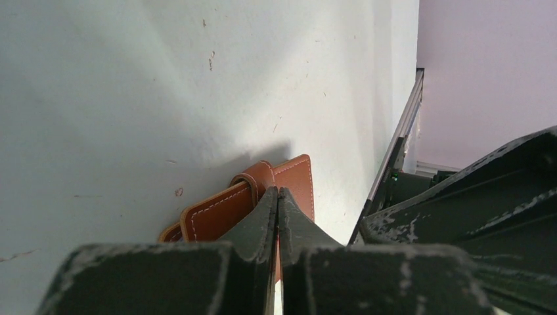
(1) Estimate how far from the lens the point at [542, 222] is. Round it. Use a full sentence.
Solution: From the viewpoint of this photo, the point at [542, 222] is 10 cm away.
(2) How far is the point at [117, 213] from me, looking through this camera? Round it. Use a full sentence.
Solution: The camera sees the point at [117, 213] at a depth of 10 cm.
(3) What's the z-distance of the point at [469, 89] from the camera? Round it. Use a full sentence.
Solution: The point at [469, 89] lies at roughly 60 cm from the camera.
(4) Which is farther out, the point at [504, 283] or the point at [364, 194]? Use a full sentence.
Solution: Ranking the point at [504, 283] and the point at [364, 194] by depth, the farther comes out as the point at [364, 194].
